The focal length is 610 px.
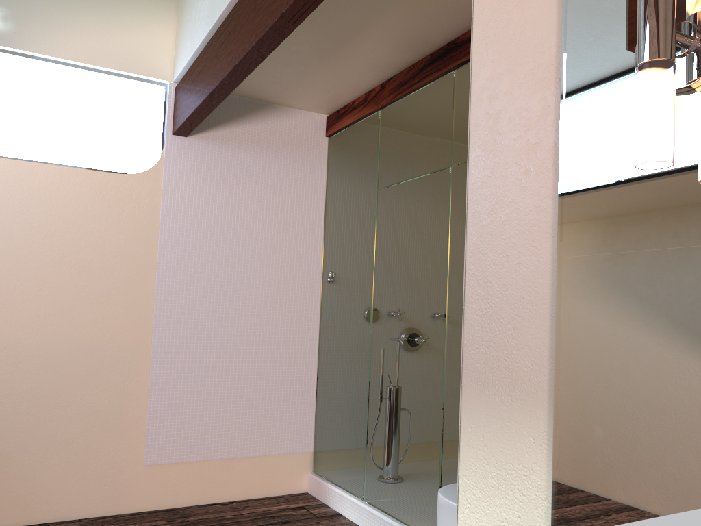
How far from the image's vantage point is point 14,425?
10.4ft

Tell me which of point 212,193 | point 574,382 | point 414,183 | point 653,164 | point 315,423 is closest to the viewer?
point 653,164

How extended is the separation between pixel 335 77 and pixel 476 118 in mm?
2555

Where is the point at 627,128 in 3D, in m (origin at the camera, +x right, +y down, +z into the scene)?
(0.38, -0.22, 0.82)

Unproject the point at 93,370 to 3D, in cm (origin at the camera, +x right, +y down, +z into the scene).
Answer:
(-143, 46, 337)

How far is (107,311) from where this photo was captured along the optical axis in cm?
341

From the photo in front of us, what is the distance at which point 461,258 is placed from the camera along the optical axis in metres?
2.78

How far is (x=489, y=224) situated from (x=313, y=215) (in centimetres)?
303

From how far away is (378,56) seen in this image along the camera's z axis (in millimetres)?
3205

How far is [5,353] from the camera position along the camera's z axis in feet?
10.4

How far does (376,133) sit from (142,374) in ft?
6.39

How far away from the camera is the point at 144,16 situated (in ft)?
11.9

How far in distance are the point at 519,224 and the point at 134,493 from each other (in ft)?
10.4

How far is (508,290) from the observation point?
1018 mm

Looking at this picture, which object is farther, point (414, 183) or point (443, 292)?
point (414, 183)

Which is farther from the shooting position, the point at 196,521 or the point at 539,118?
the point at 196,521

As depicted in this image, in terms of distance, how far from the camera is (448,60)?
9.75 feet

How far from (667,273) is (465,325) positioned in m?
0.41

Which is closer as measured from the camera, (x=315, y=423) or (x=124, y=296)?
(x=124, y=296)

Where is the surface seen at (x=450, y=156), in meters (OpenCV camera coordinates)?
(0.48, -0.63, 2.91)

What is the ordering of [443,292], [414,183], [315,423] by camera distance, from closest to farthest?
[443,292] → [414,183] → [315,423]

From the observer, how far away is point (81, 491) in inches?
132

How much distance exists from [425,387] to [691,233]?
229 cm
